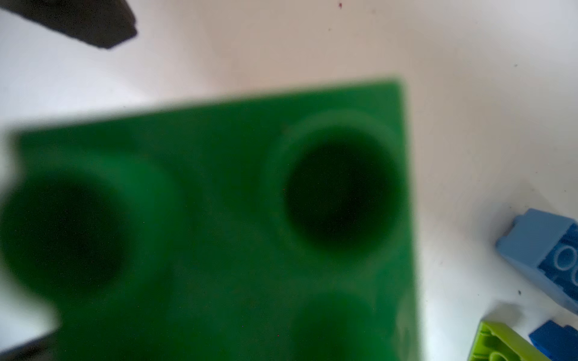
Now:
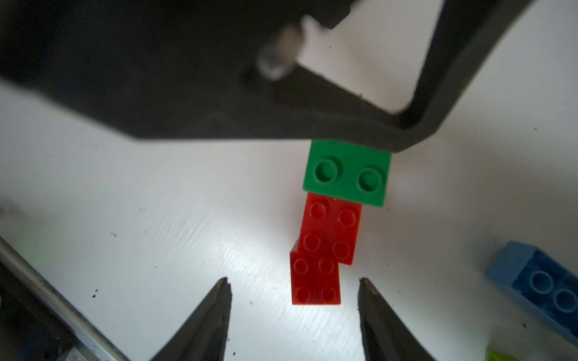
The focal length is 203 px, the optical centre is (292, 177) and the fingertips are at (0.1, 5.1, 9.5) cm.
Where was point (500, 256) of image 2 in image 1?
[517, 227]
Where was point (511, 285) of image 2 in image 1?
[537, 265]
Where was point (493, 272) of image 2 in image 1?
[504, 245]
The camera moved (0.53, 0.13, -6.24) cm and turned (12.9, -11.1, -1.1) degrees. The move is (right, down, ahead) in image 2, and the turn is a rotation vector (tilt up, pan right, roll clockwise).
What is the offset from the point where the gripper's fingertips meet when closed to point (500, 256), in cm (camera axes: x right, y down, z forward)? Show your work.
Match in image 1: (517, 227)
Lens distortion: small
Corrected for the turn = (517, 227) rotated by (-12.9, 11.1, 1.1) degrees = (666, 313)
Disparity in x = 666 - 500 = 166 px
Pixels from centre = 666 - 292 = 374 px
Depth = (focal length × move right - pixels from centre × move ahead) / disparity = (203 × 0.53 - 374 × (-6.24)) / 166 = (107.59 - (-2333.76)) / 166 = 2441.35 / 166 = 14.7 cm
Right of the camera ≈ 15.1 cm
Down from the camera ≈ 5.4 cm
From the fingertips = (right, down, depth) - fingertips = (15.1, 5.4, 14.7) - (0.1, 5.1, 9.5) = (15.0, 0.3, 5.2) cm
Between the fingers? no
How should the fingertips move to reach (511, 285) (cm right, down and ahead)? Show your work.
Match in image 1: (537, 265)
Lens distortion: small
Corrected for the turn = (537, 265) rotated by (-12.9, 11.1, 1.1) degrees = (730, 385)
Disparity in x = 730 - 511 = 219 px
Pixels from centre = 730 - 292 = 438 px
Depth = (focal length × move right - pixels from centre × move ahead) / disparity = (203 × 0.53 - 438 × (-6.24)) / 219 = (107.59 - (-2733.12)) / 219 = 2840.71 / 219 = 13.0 cm
Right of the camera ≈ 14.1 cm
Down from the camera ≈ 6.5 cm
From the fingertips = (right, down, depth) - fingertips = (14.1, 6.5, 13.0) - (0.1, 5.1, 9.5) = (14.0, 1.4, 3.5) cm
Between the fingers? no
